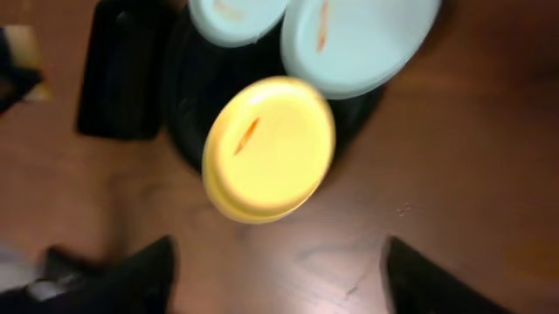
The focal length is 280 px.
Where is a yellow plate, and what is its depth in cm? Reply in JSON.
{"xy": [271, 142], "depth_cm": 38.6}
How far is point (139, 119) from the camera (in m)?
0.50
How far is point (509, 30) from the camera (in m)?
0.28
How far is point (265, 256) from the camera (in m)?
0.38
